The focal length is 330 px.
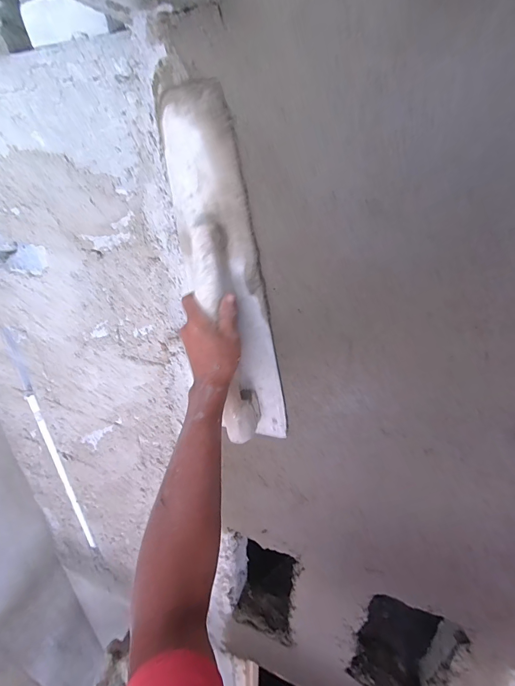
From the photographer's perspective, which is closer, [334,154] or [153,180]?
[334,154]

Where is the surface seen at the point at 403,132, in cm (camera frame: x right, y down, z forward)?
(13.9, -20.1, 31.4)

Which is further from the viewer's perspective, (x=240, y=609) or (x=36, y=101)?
(x=240, y=609)

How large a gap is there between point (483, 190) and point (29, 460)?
4.420 feet

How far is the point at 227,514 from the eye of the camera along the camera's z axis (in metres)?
0.729

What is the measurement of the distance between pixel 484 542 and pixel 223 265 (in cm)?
55.7

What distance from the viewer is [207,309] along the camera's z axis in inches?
16.31

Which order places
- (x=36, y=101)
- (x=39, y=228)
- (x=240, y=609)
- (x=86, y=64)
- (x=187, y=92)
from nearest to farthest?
(x=187, y=92) < (x=86, y=64) < (x=36, y=101) < (x=39, y=228) < (x=240, y=609)

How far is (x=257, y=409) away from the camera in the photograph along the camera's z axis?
0.520 metres

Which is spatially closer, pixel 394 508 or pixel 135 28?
pixel 135 28

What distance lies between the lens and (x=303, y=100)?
0.333m

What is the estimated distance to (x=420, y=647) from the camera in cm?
91.1

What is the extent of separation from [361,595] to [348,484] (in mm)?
336

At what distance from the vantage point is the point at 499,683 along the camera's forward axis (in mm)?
636

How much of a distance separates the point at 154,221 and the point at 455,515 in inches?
24.70

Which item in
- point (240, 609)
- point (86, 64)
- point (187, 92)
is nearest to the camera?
point (187, 92)

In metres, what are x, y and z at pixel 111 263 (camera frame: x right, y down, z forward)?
(-0.254, -0.138, 0.571)

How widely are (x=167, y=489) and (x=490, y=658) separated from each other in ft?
2.395

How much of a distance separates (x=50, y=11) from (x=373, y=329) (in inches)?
22.34

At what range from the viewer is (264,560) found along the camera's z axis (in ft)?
3.385

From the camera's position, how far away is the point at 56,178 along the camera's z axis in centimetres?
53.9

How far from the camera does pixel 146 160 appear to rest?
1.496ft

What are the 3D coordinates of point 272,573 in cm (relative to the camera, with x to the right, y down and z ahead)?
(4.6, 71.8, 102.4)
